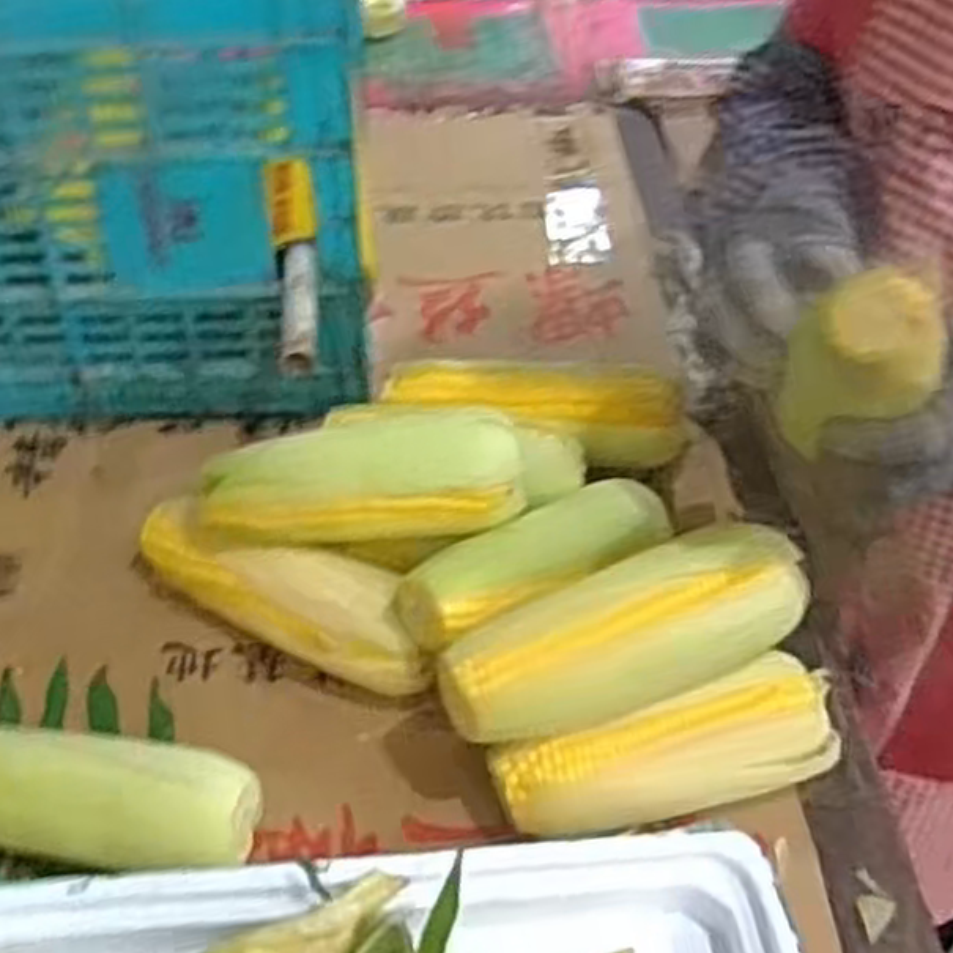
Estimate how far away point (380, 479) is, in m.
0.630
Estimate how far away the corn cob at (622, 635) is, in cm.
58.4
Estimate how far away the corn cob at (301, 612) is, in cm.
69.3
